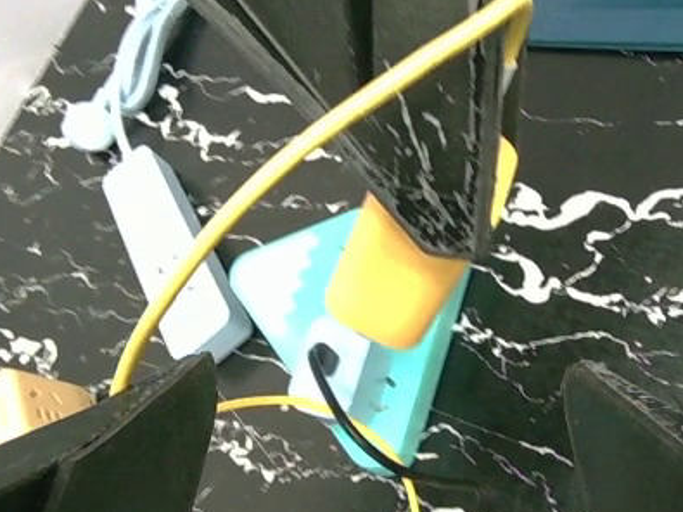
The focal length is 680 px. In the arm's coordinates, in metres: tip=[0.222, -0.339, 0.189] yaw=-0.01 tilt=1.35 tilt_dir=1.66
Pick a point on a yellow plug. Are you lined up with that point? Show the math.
Yellow plug: at (11, 403)
Going straight down, the gripper lands at: (557, 505)
Gap right in the image ≈ -0.285 m
Gap up in the image ≈ 0.062 m
Image right, in the arm's axes = (cos(yaw), sin(yaw)) = (cos(-0.01), sin(-0.01)) = (1.000, -0.010)
Image up, in the arm's axes = (-sin(yaw), cos(yaw)) = (0.010, 1.000)
Move = gap right · image right + gap up · image up = -0.285 · (1.000, -0.010) + 0.062 · (0.010, 1.000) = (-0.284, 0.065) m
Goal = tip + move = (0.222, -0.339) + (-0.284, 0.065) = (-0.062, -0.274) m
Distance to move = √((-0.284)² + 0.065²) = 0.291 m
Lined up (within 0.02 m)? 0.291 ≥ 0.02, so no
